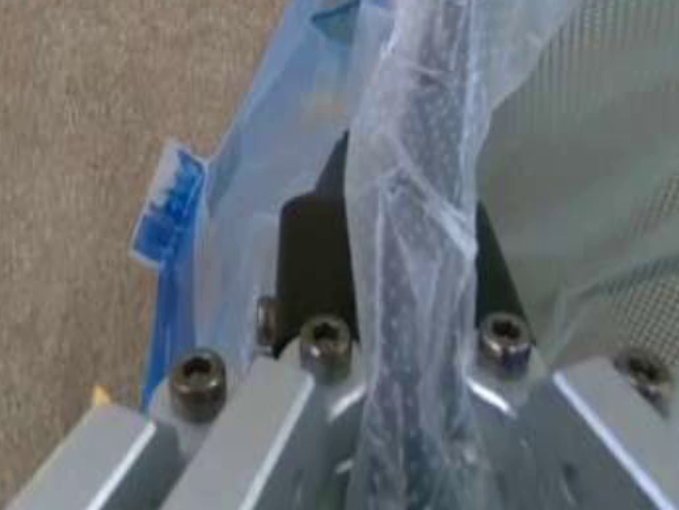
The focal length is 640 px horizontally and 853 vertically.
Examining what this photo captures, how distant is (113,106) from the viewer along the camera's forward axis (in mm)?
364

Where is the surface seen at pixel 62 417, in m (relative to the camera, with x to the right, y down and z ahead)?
(-0.150, 0.066, 0.346)

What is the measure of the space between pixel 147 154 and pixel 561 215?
9.21 inches

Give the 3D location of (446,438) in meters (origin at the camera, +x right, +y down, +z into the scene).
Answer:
(0.016, 0.021, 0.100)

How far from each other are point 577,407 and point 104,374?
12.51 inches

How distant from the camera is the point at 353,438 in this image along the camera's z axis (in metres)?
0.10

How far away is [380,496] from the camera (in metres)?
0.10

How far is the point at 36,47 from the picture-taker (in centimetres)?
34.8

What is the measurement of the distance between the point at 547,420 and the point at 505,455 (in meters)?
0.01

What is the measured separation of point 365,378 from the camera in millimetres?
99

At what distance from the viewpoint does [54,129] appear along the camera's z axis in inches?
13.79

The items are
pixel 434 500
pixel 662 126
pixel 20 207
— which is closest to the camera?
pixel 434 500

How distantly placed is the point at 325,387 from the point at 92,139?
0.995ft

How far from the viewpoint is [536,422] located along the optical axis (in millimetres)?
92

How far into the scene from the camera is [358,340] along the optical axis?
10.4 cm

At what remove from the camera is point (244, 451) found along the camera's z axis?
0.08 meters

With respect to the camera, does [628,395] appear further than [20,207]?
No

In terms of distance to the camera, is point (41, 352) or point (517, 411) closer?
point (517, 411)

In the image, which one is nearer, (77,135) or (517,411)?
(517,411)

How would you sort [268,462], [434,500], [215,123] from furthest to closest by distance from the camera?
[215,123] → [434,500] → [268,462]

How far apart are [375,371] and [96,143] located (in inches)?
11.89

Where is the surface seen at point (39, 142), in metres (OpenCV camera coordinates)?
(-0.166, -0.047, 0.347)

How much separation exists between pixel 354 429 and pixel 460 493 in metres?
0.02
